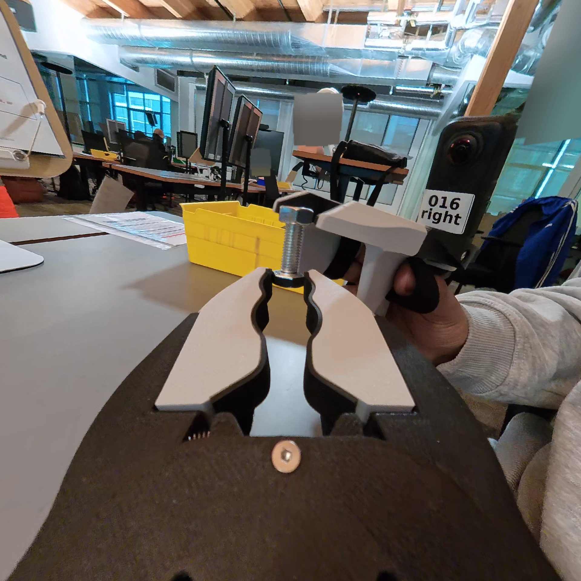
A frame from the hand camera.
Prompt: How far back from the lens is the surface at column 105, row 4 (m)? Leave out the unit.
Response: 4.57

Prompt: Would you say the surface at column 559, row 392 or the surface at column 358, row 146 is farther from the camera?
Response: surface at column 358, row 146

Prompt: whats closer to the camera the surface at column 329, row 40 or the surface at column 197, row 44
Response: surface at column 329, row 40

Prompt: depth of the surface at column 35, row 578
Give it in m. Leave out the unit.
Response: 0.04

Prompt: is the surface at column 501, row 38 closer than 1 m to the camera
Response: Nope

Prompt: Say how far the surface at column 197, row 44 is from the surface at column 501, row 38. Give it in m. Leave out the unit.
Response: 4.83

